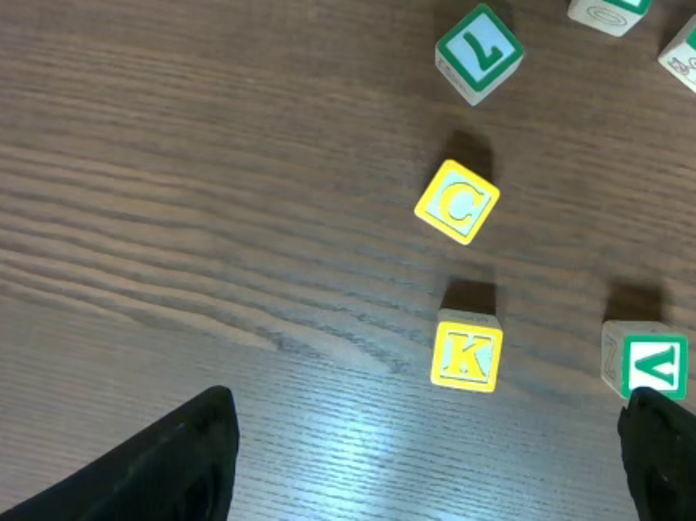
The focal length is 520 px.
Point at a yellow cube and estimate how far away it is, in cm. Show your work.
Pixel: (461, 195)
Opposite edges: (429, 184), (485, 219)
Span in pixels = √((485 − 429)² + (219 − 184)²) = 66 px
Physical span ≈ 3.0 cm
Depth = focal length × physical span ÷ span in pixels = 520 × 3.0 ÷ 66 = 23.6 cm
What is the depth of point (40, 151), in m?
0.270
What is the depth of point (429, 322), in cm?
26.9
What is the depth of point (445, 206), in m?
0.236
